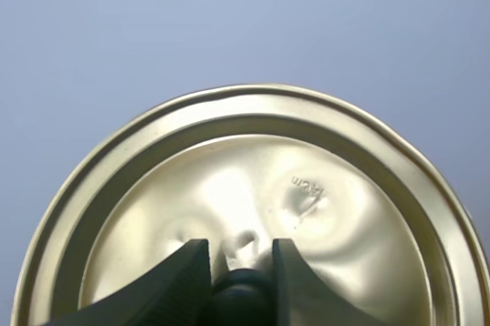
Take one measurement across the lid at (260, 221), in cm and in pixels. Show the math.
Physical size: about 16.6 cm
Endpoints: (56, 197), (480, 247)
Size in the image = sqrt((480 - 56)^2 + (247 - 197)^2) = 427 px
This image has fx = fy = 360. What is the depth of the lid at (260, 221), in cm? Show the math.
Distance from the camera = focal length * physical size / size in the image = 360 * 16.6 / 427 = 14.0 cm
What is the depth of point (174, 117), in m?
0.148
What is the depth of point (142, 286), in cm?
8.8
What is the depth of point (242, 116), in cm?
14.7
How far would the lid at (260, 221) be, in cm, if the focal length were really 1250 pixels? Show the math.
Distance from the camera = focal length * physical size / size in the image = 1250 * 16.6 / 427 = 48.6 cm
